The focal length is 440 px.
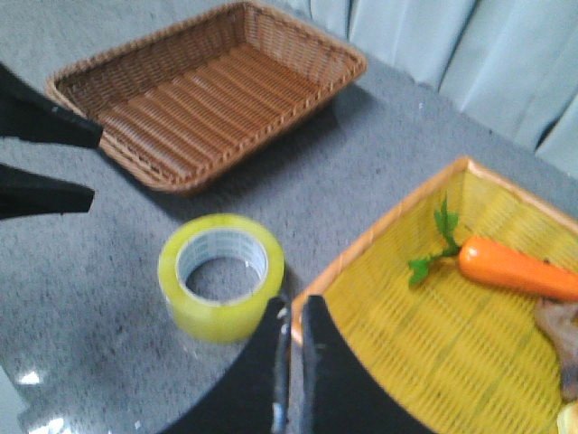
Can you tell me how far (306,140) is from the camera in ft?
1.880

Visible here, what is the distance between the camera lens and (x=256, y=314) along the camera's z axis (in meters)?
0.374

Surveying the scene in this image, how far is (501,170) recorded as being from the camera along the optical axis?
0.567 m

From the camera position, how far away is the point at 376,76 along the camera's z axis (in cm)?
67.9

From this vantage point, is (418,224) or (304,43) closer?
(418,224)

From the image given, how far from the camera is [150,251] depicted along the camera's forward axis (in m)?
0.450

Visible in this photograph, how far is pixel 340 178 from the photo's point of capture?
53.7 centimetres

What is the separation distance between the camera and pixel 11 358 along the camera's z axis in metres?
0.374

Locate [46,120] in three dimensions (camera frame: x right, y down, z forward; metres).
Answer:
(-0.147, -0.052, 0.267)

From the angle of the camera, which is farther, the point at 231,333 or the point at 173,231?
the point at 173,231

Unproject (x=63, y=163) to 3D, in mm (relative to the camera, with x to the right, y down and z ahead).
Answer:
(-263, -51, 512)

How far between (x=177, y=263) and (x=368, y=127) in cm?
33.4

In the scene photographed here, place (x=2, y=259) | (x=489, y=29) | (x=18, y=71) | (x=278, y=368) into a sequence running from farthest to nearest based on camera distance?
(x=18, y=71) > (x=489, y=29) > (x=2, y=259) > (x=278, y=368)

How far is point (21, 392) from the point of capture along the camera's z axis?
0.357 metres

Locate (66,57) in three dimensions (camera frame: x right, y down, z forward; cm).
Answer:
(-32.3, -21.4, 63.8)

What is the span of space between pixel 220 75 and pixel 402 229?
352 mm

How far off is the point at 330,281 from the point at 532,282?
19.7cm

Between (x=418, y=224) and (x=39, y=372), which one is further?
(x=418, y=224)

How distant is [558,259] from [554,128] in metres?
0.196

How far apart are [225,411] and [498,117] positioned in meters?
0.618

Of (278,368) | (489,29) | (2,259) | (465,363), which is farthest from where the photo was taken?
(489,29)

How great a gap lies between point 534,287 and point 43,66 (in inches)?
26.20

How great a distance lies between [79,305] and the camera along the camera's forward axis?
0.408 m
